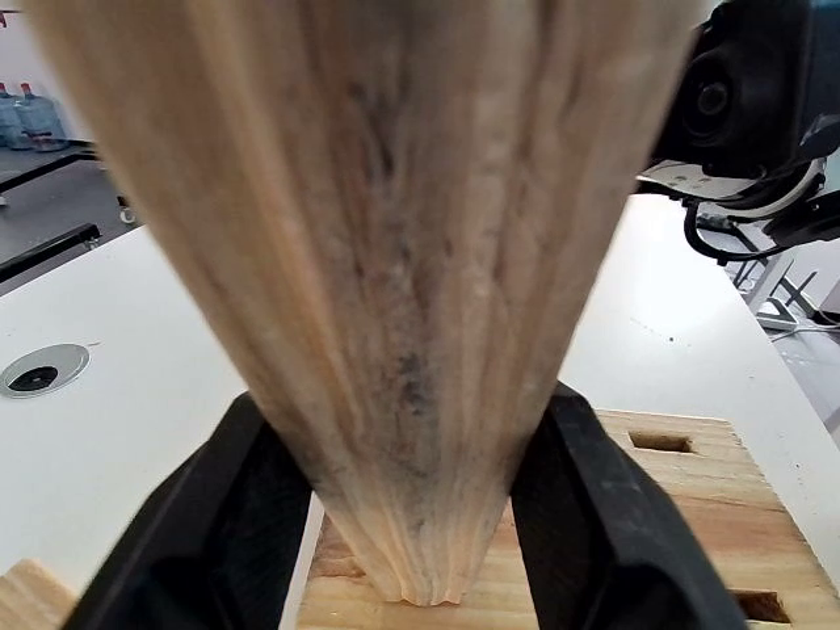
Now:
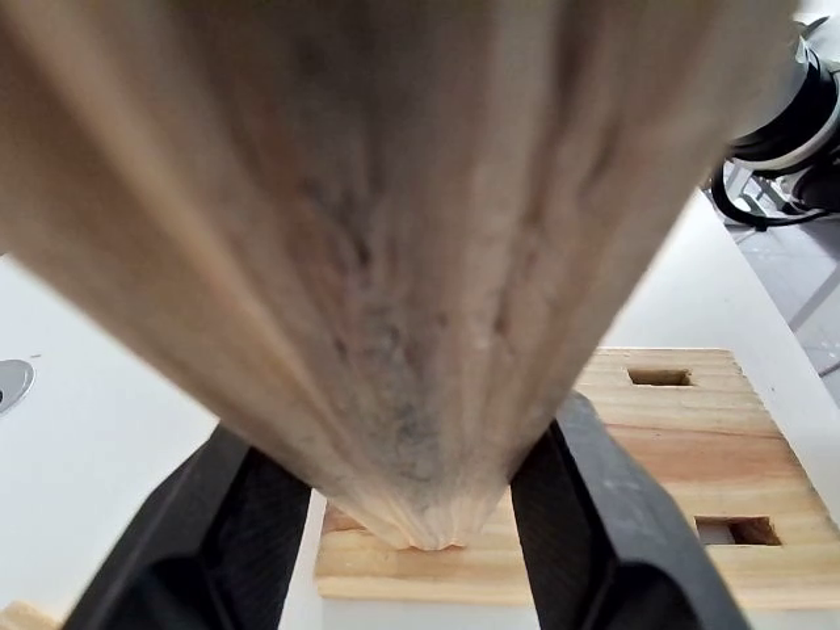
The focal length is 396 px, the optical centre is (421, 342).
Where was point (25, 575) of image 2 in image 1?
[42, 540]
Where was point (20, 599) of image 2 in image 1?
[30, 558]
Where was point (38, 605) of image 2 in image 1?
[48, 571]
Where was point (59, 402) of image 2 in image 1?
[107, 386]
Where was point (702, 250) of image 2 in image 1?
[728, 330]
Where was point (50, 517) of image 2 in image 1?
[77, 489]
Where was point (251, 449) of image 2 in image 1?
on the gripper
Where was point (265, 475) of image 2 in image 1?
on the gripper
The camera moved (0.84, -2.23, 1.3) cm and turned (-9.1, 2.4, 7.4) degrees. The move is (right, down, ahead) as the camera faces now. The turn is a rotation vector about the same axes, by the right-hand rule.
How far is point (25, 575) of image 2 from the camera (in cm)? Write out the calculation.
Match in image 1: (42, 540)
Lens distortion: too large to triangulate
Depth by eye ≈ 18.6 cm
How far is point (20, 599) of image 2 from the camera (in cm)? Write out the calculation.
Match in image 1: (30, 558)
Lens distortion: too large to triangulate
Depth by eye ≈ 17.9 cm
